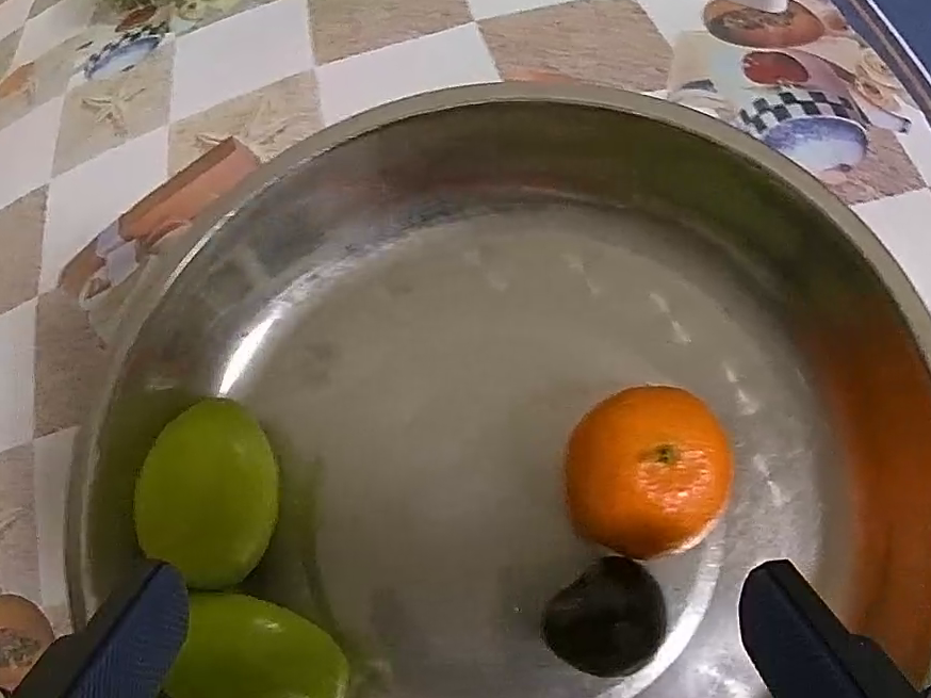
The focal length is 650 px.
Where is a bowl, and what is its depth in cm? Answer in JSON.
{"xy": [868, 243], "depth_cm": 14.1}
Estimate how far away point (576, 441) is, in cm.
14.6
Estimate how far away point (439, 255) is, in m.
0.20
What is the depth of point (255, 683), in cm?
13.6
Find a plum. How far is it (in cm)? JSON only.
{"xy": [604, 616], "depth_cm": 13.3}
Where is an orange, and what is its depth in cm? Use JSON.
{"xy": [650, 472], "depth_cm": 13.2}
